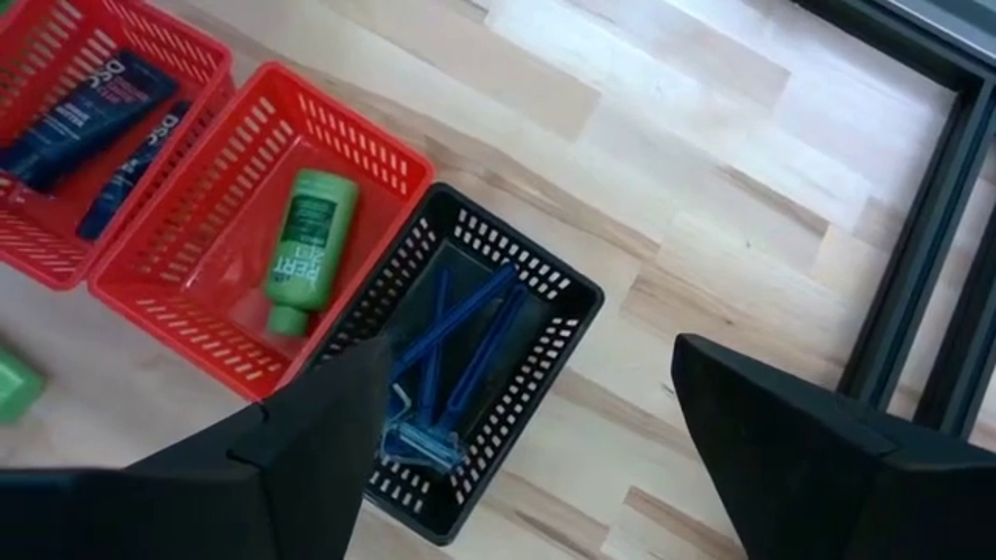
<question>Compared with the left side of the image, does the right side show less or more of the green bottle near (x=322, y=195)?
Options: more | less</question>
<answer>less</answer>
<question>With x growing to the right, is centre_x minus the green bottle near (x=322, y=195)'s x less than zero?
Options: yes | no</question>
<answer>no</answer>
